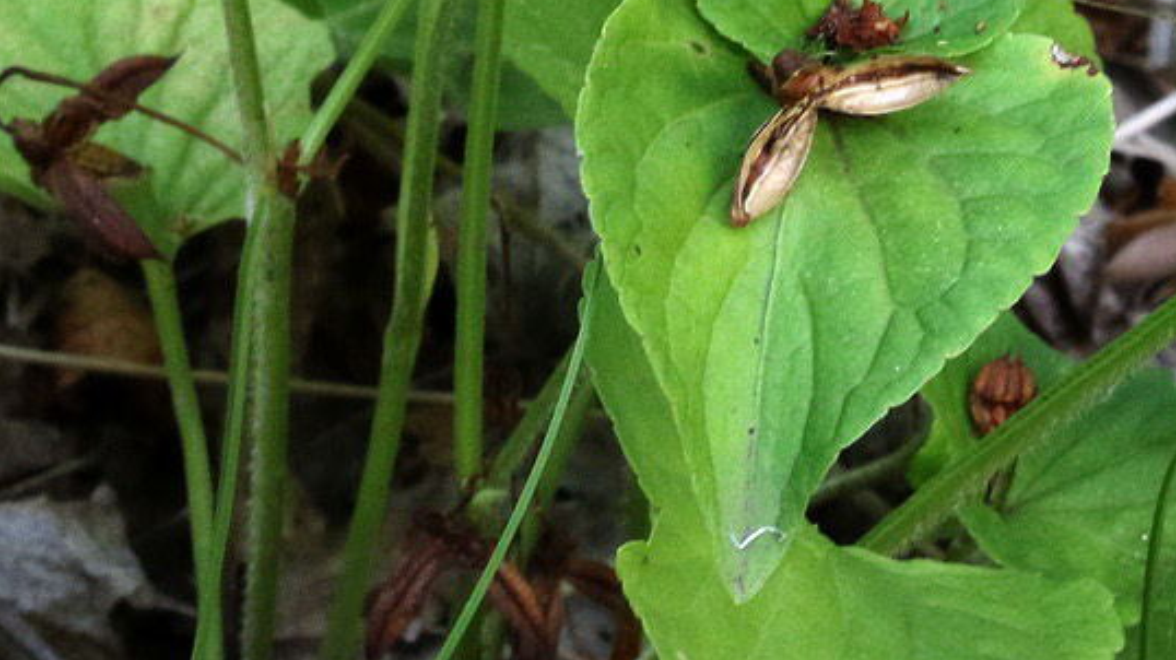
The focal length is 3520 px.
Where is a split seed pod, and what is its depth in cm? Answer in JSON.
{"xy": [831, 101], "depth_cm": 30.2}
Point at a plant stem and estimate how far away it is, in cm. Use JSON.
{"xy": [252, 265], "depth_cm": 35.0}
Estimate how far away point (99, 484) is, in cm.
43.5
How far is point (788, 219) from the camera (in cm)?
30.1
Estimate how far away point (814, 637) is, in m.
0.32
